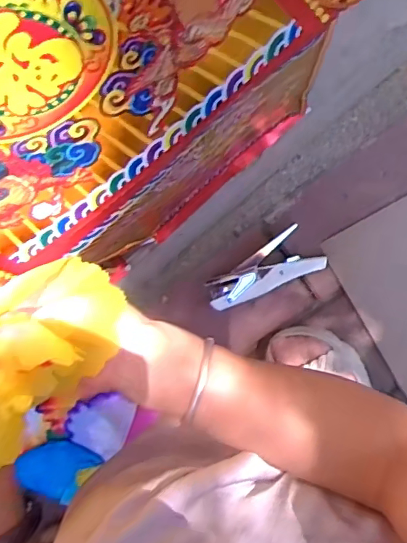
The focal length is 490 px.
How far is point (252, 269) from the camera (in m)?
0.66
